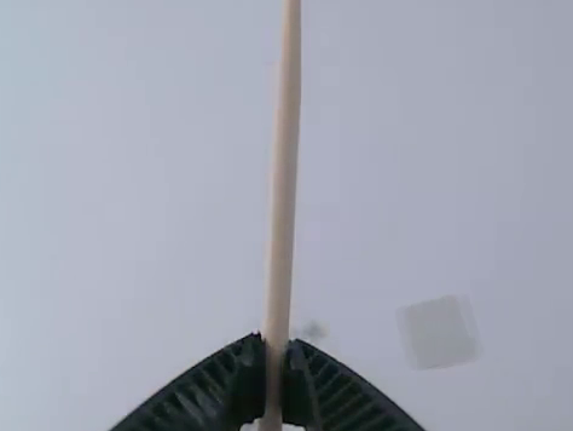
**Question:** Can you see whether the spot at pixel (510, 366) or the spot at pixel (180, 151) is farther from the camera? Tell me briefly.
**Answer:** Looks like the spot at pixel (180, 151).

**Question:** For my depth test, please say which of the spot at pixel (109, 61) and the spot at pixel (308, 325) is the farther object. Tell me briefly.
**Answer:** Looks like the spot at pixel (109, 61).

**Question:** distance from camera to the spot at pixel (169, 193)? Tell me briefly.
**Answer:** Somewhere near 57.0 centimetres.

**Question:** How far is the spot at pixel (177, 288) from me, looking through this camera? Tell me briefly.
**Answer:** The camera is 55.6 centimetres from the spot at pixel (177, 288).

